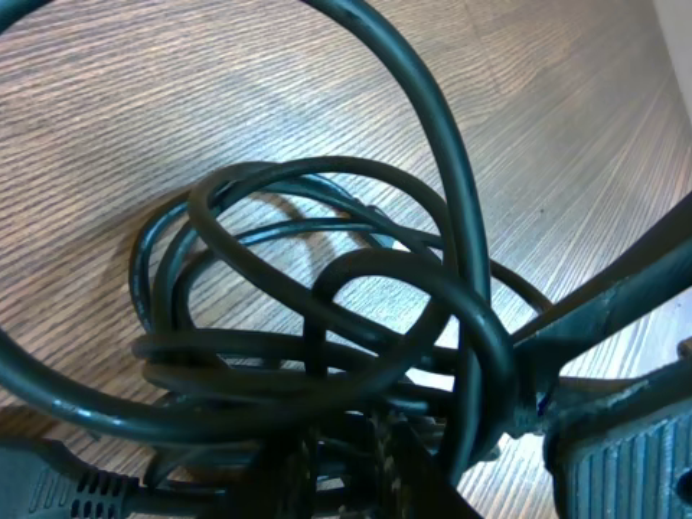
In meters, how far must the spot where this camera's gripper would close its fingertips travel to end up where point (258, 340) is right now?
0.028

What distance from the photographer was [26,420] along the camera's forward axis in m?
0.126

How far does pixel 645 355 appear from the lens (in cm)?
42.3

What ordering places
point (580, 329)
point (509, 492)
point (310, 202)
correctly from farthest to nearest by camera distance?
1. point (509, 492)
2. point (310, 202)
3. point (580, 329)

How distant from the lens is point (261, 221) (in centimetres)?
18.2

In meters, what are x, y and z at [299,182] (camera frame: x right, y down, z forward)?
(-0.018, -0.030, 0.181)

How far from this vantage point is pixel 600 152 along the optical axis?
1.377 ft

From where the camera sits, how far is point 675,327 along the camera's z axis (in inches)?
19.30

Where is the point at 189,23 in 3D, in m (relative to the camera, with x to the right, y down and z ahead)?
(-0.058, -0.088, 0.174)

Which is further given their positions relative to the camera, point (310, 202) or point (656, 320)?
point (656, 320)

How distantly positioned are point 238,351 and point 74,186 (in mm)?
81

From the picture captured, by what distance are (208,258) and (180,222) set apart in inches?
0.65

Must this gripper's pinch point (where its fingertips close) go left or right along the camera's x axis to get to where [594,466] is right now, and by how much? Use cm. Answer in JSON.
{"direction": "right", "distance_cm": 3.4}

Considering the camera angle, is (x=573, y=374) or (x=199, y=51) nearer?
(x=199, y=51)

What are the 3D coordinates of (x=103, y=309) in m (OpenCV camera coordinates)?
(-0.074, 0.015, 0.142)

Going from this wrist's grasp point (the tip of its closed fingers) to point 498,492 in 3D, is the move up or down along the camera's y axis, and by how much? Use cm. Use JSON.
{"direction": "down", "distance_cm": 9.5}

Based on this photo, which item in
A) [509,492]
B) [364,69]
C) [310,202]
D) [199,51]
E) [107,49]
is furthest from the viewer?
[509,492]

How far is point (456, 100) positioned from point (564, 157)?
0.457 feet

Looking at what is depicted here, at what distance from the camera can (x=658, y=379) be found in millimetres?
65

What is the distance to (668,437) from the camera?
0.062m

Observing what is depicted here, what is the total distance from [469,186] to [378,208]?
14.3cm

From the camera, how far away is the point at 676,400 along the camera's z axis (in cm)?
6.2

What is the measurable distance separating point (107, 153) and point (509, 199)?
0.241m

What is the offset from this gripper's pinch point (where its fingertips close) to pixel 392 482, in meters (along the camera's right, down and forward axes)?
(0.006, -0.002, -0.029)

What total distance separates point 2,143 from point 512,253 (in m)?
0.264

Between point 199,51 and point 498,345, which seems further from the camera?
point 199,51

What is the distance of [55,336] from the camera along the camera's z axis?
13.3 cm
